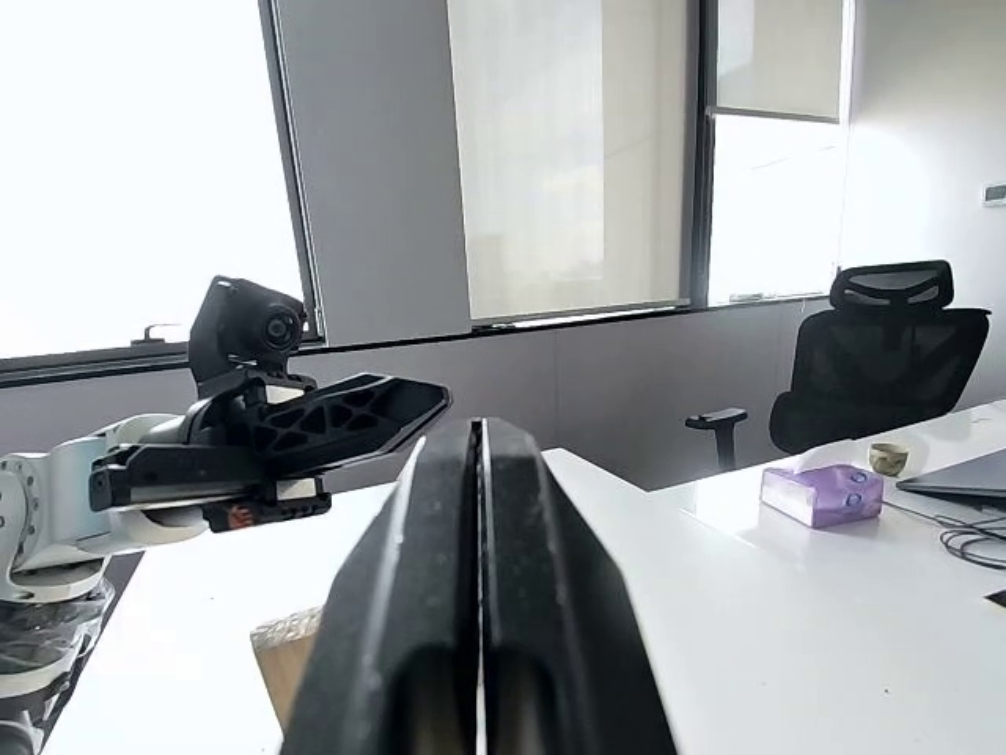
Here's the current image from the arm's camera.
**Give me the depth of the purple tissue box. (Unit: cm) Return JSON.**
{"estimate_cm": 66}

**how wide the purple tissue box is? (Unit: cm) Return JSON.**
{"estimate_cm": 8}

